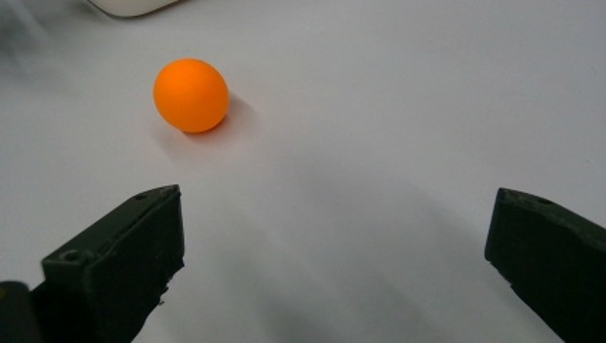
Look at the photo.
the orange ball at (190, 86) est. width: 3.8 centimetres
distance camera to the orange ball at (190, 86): 15.8 centimetres
